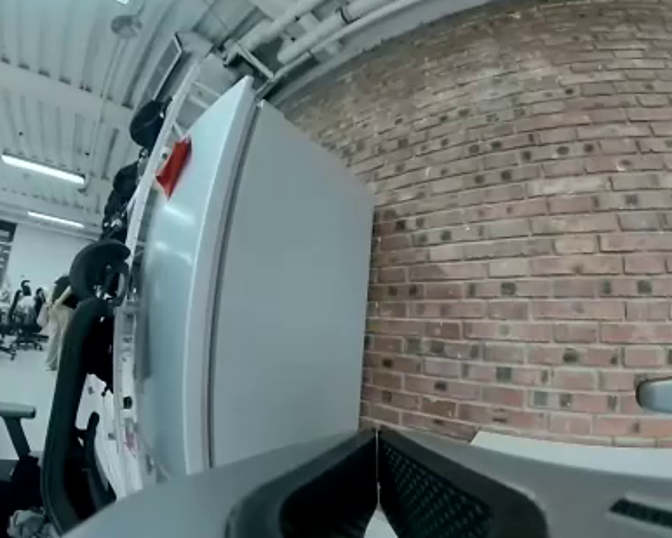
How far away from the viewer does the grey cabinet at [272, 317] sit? 54.2 centimeters
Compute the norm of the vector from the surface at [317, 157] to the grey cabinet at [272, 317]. 42.4 centimeters
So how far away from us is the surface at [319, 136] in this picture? 130.2 centimeters
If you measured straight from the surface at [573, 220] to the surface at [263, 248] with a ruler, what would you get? 76.7 centimeters
